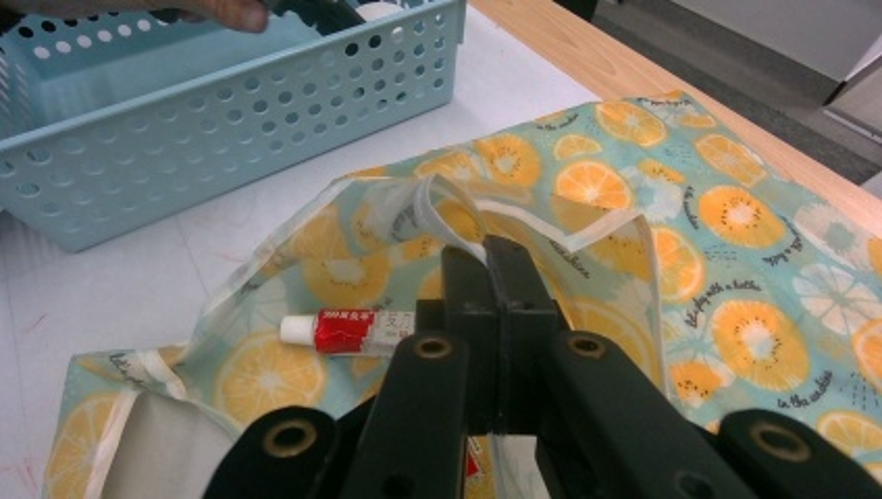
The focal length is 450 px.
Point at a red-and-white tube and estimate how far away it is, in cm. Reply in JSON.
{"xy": [346, 331], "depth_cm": 20.4}
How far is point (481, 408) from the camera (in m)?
0.083
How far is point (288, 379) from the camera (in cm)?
21.5
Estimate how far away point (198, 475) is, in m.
0.194
